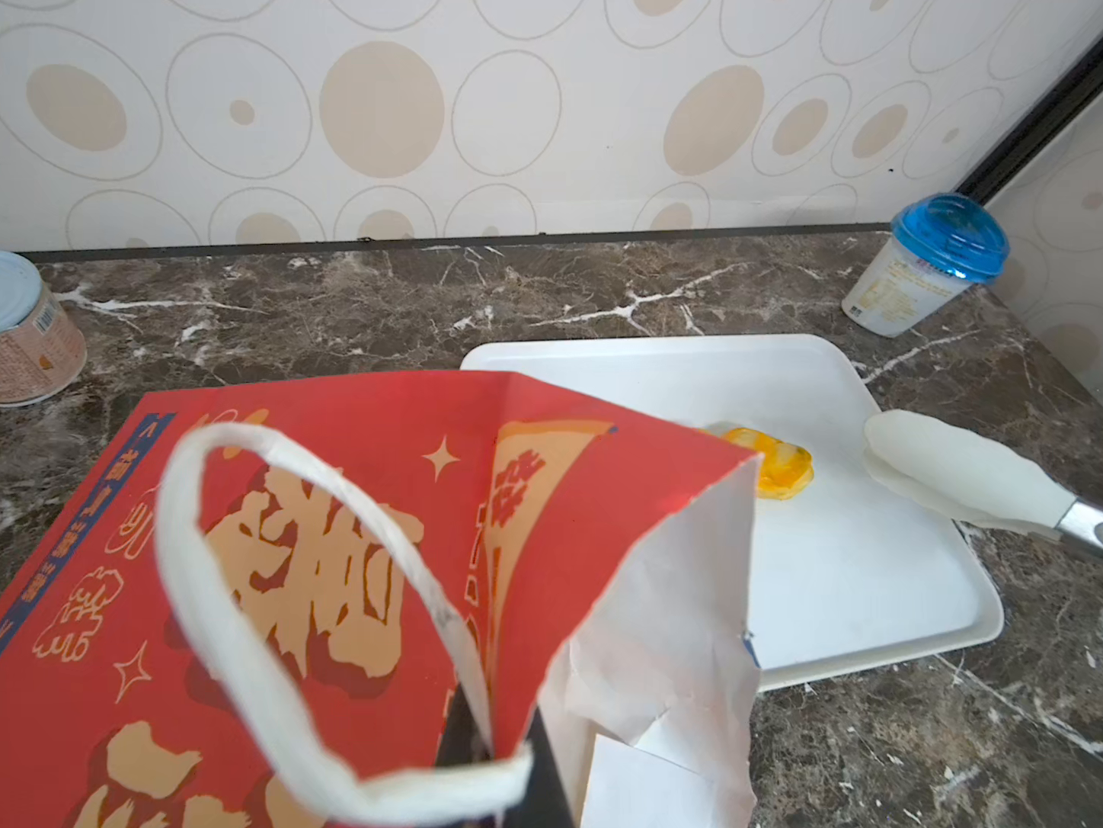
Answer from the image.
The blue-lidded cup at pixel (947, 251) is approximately 9.0 cm in width.
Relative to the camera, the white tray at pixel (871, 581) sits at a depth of 38.3 cm.
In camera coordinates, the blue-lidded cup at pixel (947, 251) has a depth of 45.9 cm.
